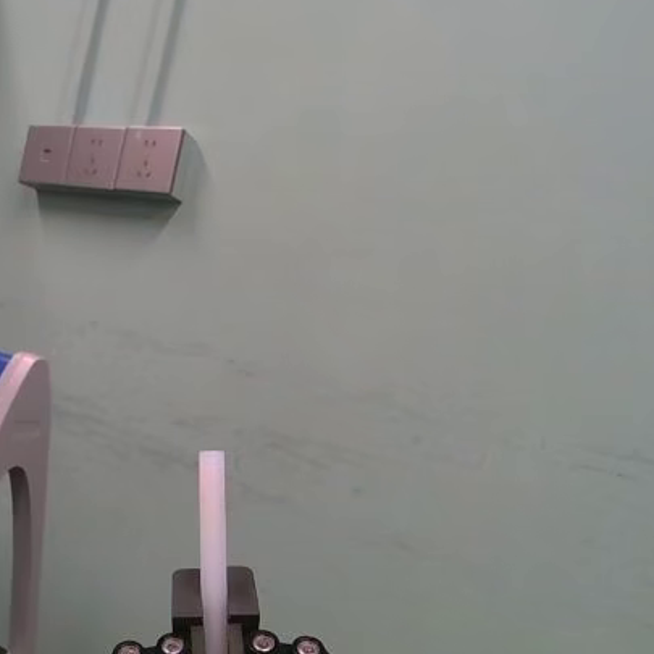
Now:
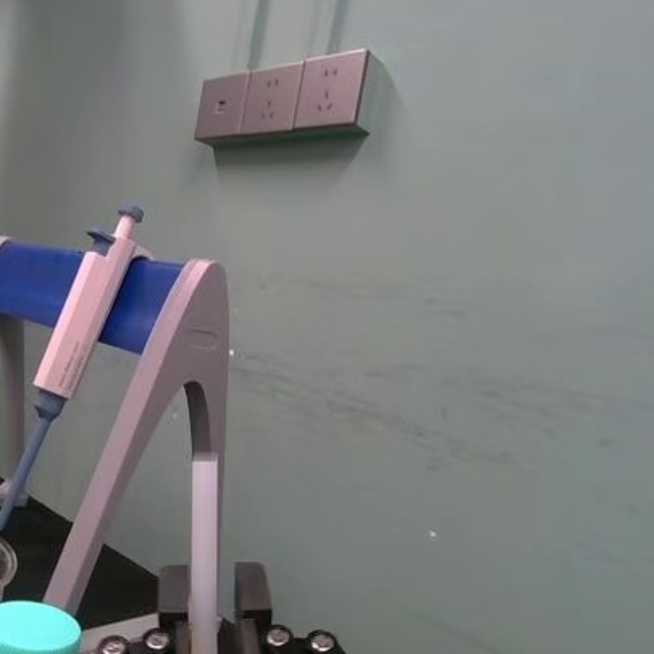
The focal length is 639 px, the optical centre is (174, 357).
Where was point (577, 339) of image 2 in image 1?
[341, 404]
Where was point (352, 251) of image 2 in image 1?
[164, 308]
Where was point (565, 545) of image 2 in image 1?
[327, 574]
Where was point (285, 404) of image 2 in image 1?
[98, 446]
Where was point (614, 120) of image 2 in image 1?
[372, 226]
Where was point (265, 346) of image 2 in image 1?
[82, 389]
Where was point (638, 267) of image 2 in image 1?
[385, 349]
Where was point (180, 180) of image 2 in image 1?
[1, 217]
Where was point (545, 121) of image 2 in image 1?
[323, 218]
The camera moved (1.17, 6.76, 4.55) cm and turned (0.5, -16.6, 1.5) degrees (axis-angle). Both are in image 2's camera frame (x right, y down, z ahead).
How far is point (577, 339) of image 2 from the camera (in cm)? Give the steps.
In image 1: (341, 404)
Lens distortion: small
With the camera's turn undone = (341, 404) rotated by (-0.5, 16.6, -1.5) degrees = (563, 409)
Parallax in y = 409 - 339 = 70 px
Pixels from centre = 409 - 357 = 52 px
Depth = (focal length * move down - pixels from centre * move ahead) / parallax = (639 * 6.76 - 52 * 4.55) / 70 = (4319.64 - 236.6) / 70 = 4083.04 / 70 = 58.3 cm
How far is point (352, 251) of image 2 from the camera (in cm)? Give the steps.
In image 1: (164, 308)
Lens distortion: small
With the camera's turn undone = (164, 308) rotated by (-0.5, 16.6, -1.5) degrees = (352, 310)
Parallax in y = 310 - 251 = 59 px
Pixels from centre = 310 - 357 = -47 px
Depth = (focal length * move down - pixels from centre * move ahead) / parallax = (639 * 6.76 - (-47) * 4.55) / 59 = (4319.64 - (-213.85)) / 59 = 4533.49 / 59 = 76.8 cm
